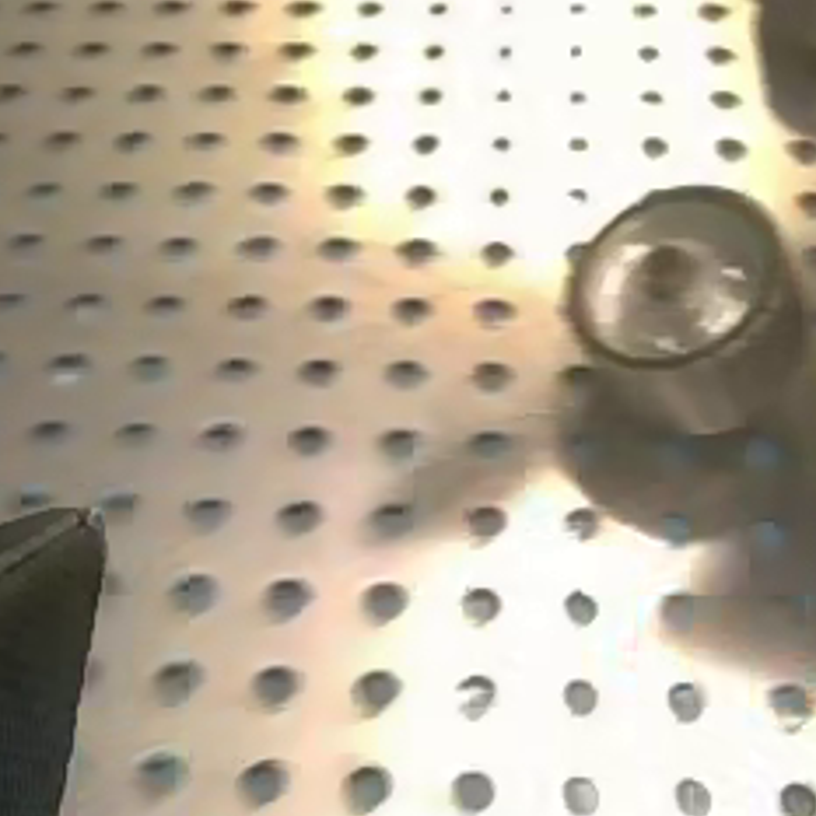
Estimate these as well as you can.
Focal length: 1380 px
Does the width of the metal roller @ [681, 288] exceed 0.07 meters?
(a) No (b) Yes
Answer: a
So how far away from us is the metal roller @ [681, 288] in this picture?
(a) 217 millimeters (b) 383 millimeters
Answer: a
